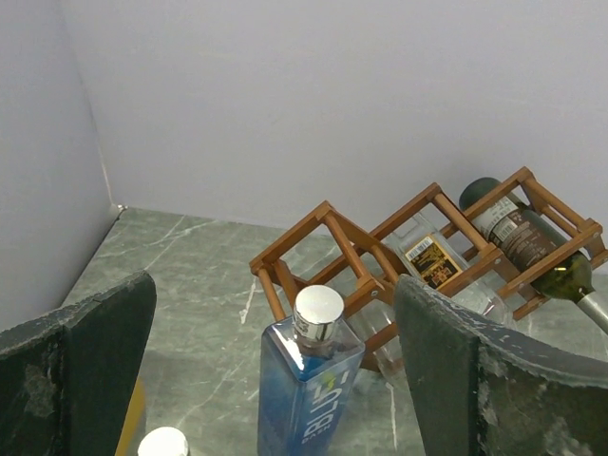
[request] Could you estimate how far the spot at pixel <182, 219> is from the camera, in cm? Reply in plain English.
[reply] Approximately 78.1 cm.
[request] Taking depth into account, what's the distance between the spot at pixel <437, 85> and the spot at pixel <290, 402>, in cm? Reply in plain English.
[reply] I'd say 49.0 cm.
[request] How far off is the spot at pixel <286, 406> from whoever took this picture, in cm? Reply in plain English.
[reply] It's 31.6 cm away.
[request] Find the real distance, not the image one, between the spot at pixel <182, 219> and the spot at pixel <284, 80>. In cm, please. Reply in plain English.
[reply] It's about 33.3 cm.
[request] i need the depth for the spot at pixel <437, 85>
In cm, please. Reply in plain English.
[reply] Close to 59.8 cm.
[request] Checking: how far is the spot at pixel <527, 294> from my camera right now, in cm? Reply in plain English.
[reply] 57.9 cm.
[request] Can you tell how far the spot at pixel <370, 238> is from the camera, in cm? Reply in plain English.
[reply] Close to 53.8 cm.
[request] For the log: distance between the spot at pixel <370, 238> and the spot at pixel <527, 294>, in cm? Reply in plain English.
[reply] Straight line: 24.4 cm.
